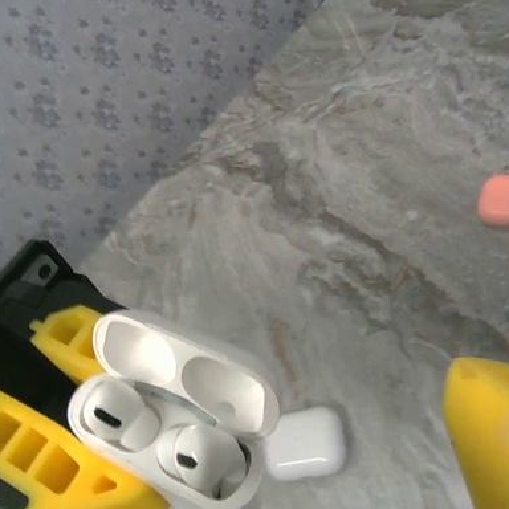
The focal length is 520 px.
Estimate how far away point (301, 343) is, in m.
0.433
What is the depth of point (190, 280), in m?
0.558
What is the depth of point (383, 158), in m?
0.515
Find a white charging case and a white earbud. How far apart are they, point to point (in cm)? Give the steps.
White charging case: at (143, 350), depth ≈ 15.0 cm
White earbud: at (117, 415), depth ≈ 14.1 cm
Gap across the image ≈ 1.6 cm
Depth gap = 15.0 − 14.1 = 0.9 cm
Straight-line distance = √(gap across the image² + depth gap²) = √(1.6² + 0.9²) = 1.8 cm
